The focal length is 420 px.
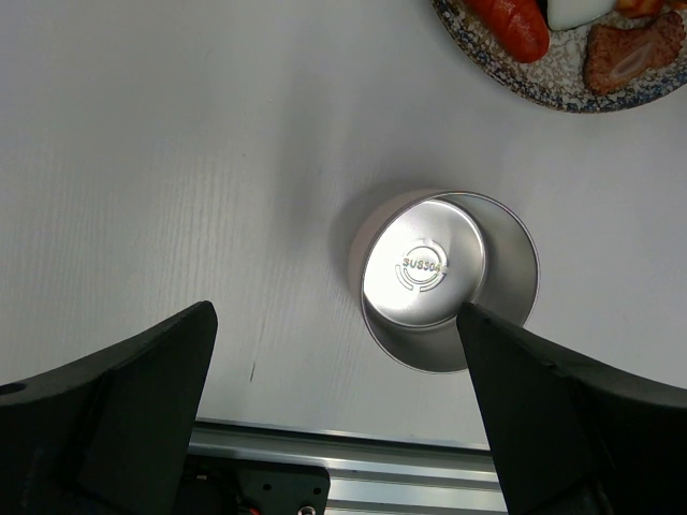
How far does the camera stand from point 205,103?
271 mm

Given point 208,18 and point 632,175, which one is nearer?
point 208,18

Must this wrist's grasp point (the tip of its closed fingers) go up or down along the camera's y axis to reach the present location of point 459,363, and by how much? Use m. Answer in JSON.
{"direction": "down", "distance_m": 0.047}

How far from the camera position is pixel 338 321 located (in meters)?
0.314

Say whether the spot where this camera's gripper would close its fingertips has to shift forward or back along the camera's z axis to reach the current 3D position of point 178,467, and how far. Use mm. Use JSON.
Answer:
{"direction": "back", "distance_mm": 31}

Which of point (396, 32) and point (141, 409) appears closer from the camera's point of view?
point (141, 409)

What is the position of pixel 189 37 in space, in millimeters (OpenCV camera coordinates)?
(-98, -142, 261)

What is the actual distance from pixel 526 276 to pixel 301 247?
0.500 feet

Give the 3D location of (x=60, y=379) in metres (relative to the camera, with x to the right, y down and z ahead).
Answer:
(-0.056, 0.023, 0.082)

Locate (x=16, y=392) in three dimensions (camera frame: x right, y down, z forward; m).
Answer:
(-0.058, 0.023, 0.073)

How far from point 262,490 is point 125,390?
29.0 centimetres

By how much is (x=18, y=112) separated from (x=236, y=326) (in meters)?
0.193

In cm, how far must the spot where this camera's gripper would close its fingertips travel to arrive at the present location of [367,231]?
13.7

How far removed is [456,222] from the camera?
306 millimetres

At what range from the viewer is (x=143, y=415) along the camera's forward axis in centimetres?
9.6

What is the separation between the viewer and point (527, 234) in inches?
9.95

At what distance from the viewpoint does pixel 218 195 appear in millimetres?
284

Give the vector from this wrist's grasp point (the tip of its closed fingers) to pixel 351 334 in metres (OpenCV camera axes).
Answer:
(0.007, 0.036, 0.168)

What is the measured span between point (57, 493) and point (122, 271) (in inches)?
9.50

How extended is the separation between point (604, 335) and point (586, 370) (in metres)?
0.313

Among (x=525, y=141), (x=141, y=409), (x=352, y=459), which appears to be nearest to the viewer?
(x=141, y=409)

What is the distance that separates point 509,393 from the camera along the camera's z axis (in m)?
0.108

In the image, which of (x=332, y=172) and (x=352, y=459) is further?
(x=352, y=459)

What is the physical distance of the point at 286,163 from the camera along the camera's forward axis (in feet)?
0.937

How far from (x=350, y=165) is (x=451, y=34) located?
104 millimetres

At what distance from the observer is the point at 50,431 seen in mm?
66

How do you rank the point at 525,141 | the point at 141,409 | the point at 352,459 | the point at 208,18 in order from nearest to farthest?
the point at 141,409 → the point at 208,18 → the point at 525,141 → the point at 352,459
